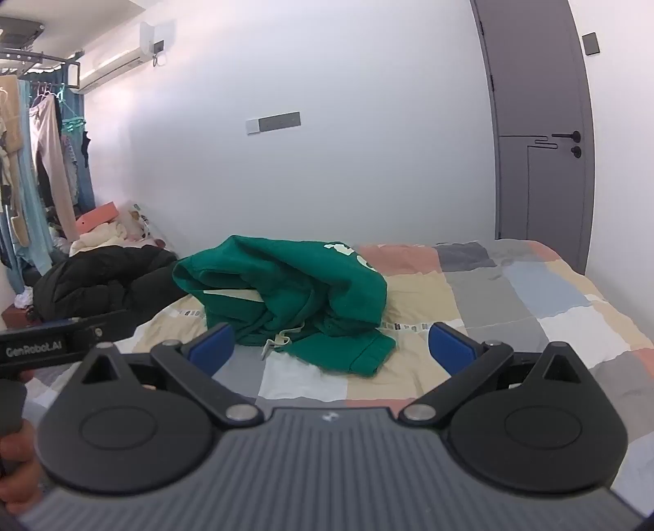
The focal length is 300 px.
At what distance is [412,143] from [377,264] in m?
1.241

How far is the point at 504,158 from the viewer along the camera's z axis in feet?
5.528

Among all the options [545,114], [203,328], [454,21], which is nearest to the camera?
[203,328]

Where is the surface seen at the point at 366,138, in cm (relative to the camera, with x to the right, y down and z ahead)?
(21.6, -73.9, 179.7)

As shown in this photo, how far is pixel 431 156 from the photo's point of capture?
1.806 metres

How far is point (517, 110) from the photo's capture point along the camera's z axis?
4.535 ft

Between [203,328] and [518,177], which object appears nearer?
[203,328]

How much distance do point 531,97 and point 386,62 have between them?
2.978 ft

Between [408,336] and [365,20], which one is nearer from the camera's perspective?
[408,336]

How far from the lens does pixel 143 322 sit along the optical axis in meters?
0.732

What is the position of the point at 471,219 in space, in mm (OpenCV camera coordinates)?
(941, -254, 1921)

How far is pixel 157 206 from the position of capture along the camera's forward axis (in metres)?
2.012

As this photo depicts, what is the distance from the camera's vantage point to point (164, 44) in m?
1.593

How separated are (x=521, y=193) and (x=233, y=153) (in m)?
1.828

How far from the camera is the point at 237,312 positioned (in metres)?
0.596

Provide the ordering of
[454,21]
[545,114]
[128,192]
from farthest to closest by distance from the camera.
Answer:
[128,192] → [454,21] → [545,114]

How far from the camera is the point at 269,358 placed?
0.562 metres

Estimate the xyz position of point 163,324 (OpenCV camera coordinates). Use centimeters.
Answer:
(-44.4, 17.5, 70.6)

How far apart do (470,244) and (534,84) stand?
107.1 centimetres

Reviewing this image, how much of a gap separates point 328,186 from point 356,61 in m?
0.837

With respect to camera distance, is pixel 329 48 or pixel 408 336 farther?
pixel 329 48

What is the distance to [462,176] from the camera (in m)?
1.833

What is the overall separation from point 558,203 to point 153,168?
2559 millimetres
